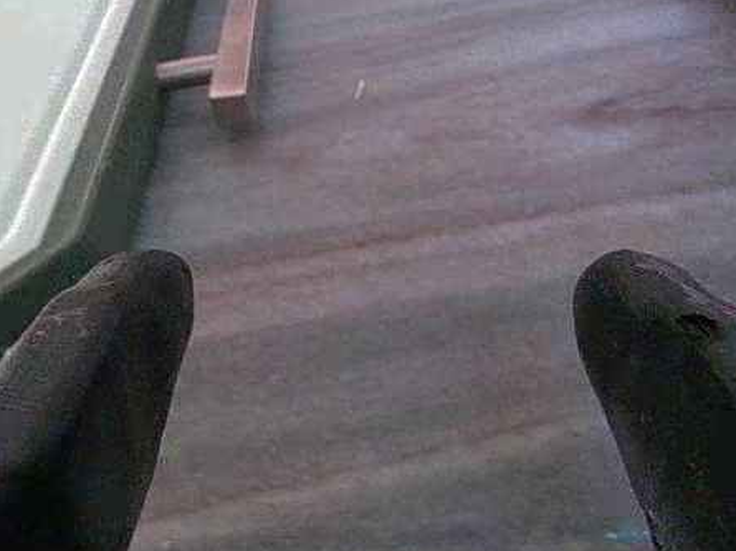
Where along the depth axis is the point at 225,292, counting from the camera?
159 mm
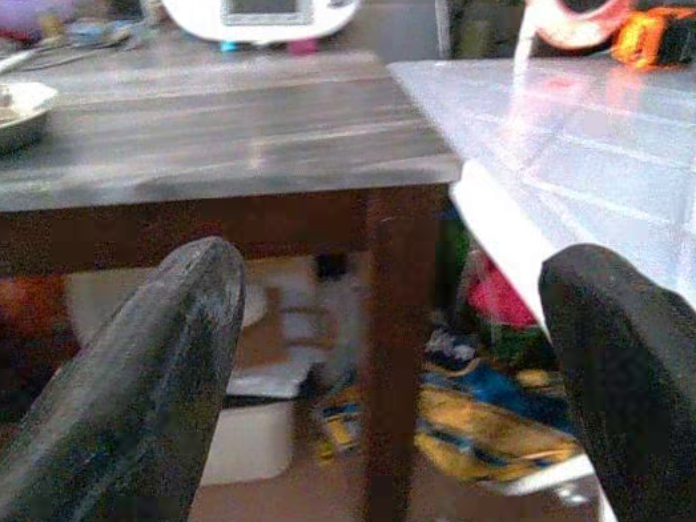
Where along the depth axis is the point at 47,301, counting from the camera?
977 mm
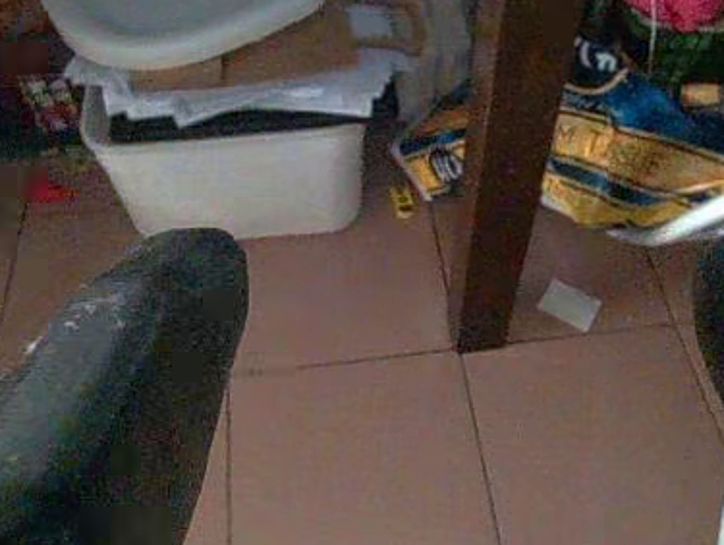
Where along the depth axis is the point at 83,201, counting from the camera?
1131 mm
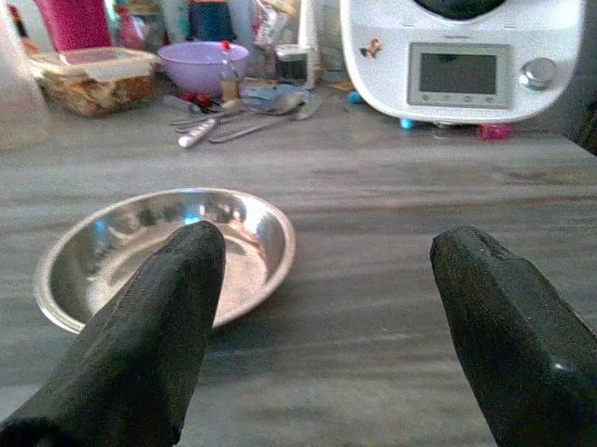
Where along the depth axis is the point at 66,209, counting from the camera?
316 mm
